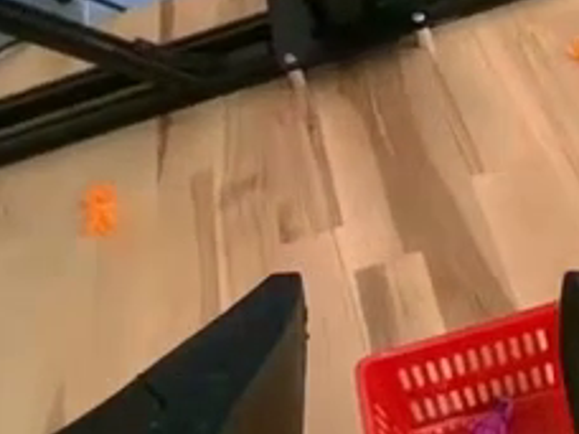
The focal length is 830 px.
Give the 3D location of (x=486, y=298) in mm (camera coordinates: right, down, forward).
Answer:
(115, 47, 473)

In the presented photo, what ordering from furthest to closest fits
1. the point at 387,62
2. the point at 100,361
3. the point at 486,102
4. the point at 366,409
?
the point at 387,62, the point at 486,102, the point at 100,361, the point at 366,409

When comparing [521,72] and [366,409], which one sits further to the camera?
[521,72]

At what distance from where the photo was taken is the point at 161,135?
673 millimetres

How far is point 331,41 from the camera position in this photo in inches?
25.72

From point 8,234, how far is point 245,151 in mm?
191

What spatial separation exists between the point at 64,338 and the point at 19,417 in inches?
2.24

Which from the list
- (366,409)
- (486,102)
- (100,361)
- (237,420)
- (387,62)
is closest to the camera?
(237,420)

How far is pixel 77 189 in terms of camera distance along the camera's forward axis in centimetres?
66.0

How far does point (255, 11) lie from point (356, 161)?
0.23m

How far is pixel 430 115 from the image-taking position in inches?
23.22

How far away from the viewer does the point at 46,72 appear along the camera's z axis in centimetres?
76.8

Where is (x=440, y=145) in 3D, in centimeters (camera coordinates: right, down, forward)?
(10.6, -5.0, 56.7)

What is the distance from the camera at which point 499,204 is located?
1.691ft

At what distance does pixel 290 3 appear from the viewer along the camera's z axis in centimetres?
69.4

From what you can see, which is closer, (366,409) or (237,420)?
(237,420)

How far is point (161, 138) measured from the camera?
0.67m

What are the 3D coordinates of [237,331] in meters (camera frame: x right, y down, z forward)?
(-0.005, 0.011, 0.086)

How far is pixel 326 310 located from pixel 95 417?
43.8cm

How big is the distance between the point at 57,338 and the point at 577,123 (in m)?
0.37

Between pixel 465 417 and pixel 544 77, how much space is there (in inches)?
10.77

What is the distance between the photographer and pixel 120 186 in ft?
2.12
